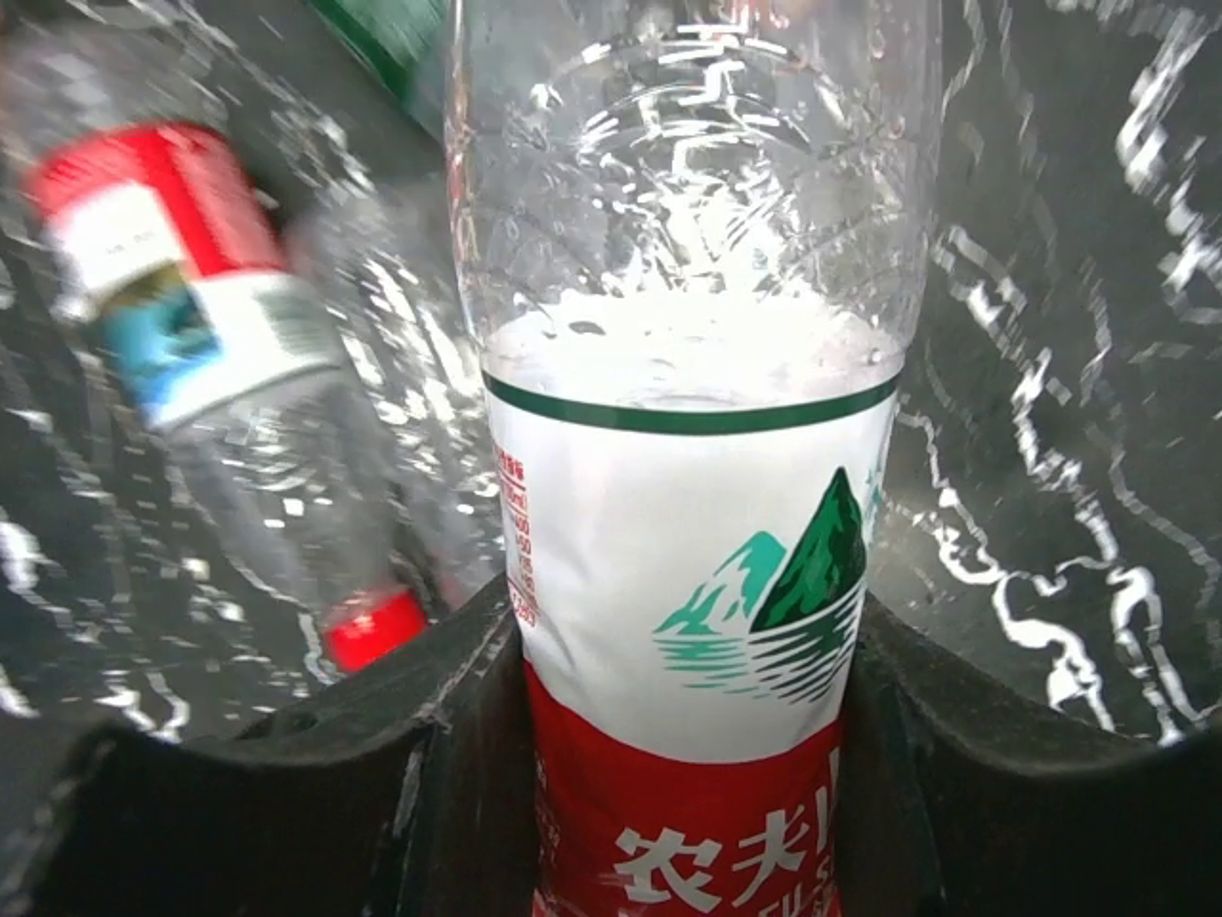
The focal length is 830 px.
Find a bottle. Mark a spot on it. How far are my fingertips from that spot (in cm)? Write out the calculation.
Where the fingertips would meet: pixel (688, 571), depth ≈ 14.9 cm
Bottle: pixel (199, 310), depth ≈ 25.8 cm
Ahead = object depth - fingertip depth = 25.8 - 14.9 = 10.9 cm
Right of the fingertips ≈ -15.5 cm
Down from the fingertips ≈ -6.8 cm
Straight-line distance = √(ahead² + right² + down²) = √(10.9² + (-15.5)² + (-6.8)²) = 20.1 cm
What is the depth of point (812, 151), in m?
0.09
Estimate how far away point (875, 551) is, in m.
0.34
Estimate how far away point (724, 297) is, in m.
0.09
